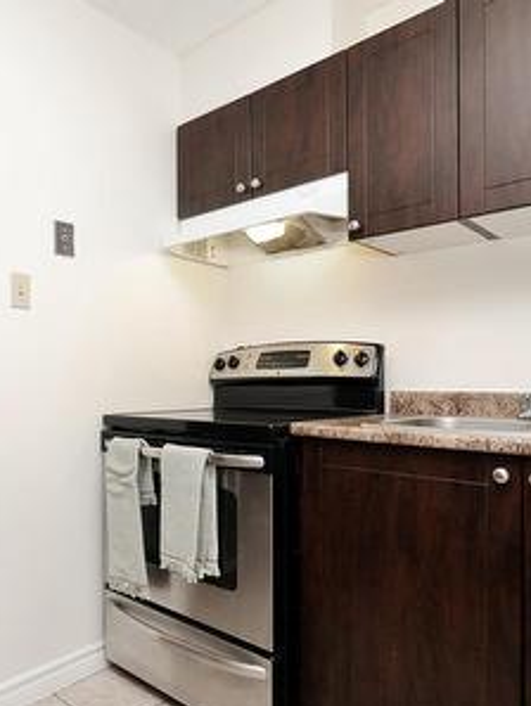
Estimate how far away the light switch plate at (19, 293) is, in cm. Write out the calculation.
Edges: (20, 272), (20, 310)
Physical span ≈ 12.0 cm
Span in the image = 310 − 272 = 38 px
Focal length ≈ 560 px
Distance = focal length × physical span ÷ span in the image = 560 × 12.0 ÷ 38 = 176.8 cm
